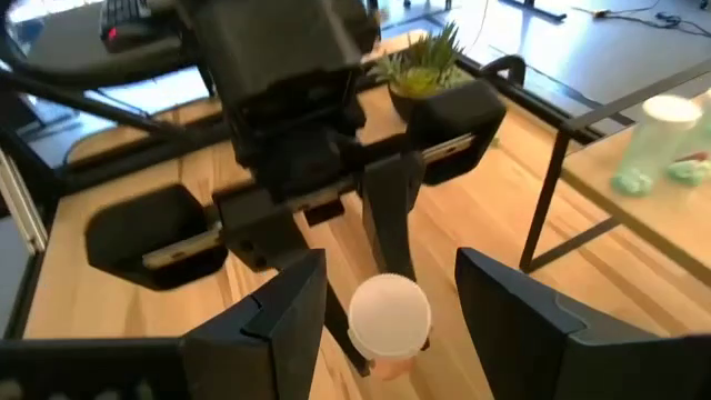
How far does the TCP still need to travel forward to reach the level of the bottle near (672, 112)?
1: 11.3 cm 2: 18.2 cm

1

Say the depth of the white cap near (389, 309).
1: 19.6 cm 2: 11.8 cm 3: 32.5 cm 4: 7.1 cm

2

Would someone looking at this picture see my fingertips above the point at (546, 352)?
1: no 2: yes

2

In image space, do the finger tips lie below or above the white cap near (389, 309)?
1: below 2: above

2

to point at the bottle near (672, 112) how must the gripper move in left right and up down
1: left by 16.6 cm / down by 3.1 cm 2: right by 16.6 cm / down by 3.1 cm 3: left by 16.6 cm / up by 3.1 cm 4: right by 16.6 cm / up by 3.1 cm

4

